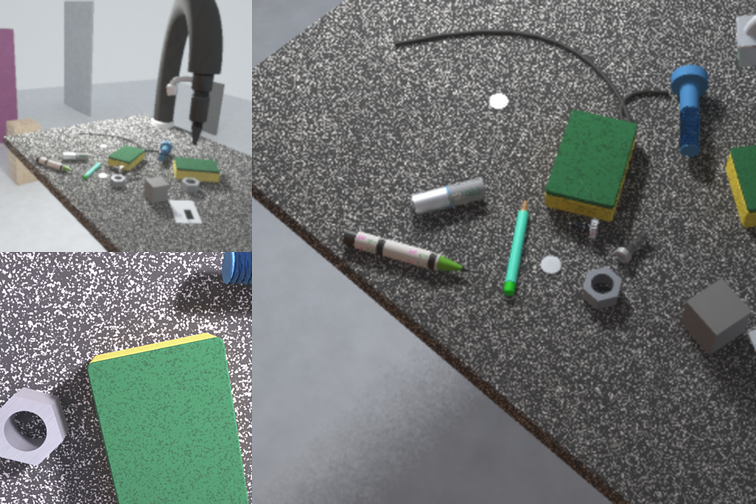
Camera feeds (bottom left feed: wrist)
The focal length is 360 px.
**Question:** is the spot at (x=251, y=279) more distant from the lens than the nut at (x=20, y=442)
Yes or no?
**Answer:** no

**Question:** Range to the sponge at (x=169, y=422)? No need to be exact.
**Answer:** approx. 193 mm

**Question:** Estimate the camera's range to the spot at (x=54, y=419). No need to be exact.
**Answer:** approx. 205 mm

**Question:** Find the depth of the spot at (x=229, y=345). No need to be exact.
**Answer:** approx. 216 mm

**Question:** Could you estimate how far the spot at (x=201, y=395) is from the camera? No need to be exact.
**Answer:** approx. 189 mm

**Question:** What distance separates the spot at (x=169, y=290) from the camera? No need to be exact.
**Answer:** approx. 210 mm

